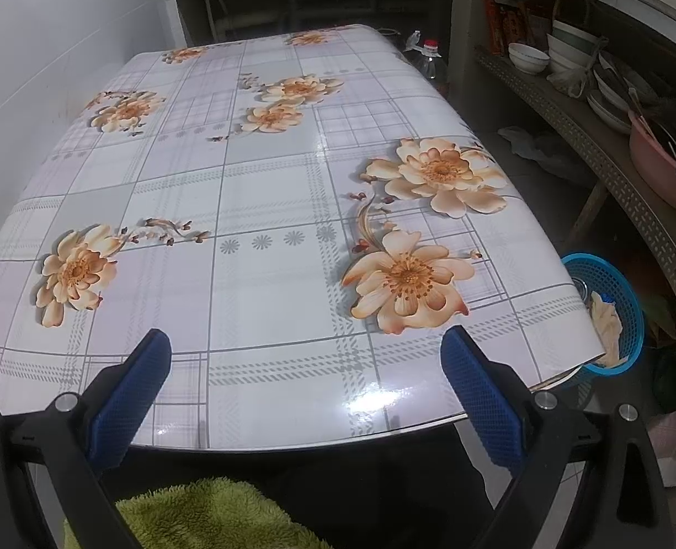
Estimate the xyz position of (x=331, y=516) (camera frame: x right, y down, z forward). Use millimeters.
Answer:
(0, 160, 181)

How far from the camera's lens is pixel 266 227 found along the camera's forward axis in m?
0.26

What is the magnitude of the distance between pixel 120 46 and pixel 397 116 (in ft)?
2.38

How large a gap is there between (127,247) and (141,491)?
198 millimetres

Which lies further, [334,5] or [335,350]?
[334,5]

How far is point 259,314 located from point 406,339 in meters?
0.09

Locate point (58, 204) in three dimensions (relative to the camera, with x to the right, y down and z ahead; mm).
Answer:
(-311, -70, 278)

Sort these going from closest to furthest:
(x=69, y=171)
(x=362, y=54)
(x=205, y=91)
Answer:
(x=69, y=171) < (x=205, y=91) < (x=362, y=54)

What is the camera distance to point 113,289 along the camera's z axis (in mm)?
224

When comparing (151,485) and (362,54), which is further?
(362,54)

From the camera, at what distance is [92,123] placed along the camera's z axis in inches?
14.87

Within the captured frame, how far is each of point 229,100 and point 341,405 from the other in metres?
0.41

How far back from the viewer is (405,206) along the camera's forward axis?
26.9cm

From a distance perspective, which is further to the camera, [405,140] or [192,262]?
[405,140]

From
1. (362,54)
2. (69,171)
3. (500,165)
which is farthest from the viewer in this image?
(500,165)

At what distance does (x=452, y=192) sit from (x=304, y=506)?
0.27 meters

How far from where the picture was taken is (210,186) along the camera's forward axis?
292 mm

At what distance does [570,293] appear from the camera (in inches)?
8.47

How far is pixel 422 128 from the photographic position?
337mm

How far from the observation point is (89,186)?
0.977 feet

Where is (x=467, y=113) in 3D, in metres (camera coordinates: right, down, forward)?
(0.494, -0.576, 1.087)

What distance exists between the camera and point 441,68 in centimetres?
95.7

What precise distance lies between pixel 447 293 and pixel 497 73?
0.95 meters
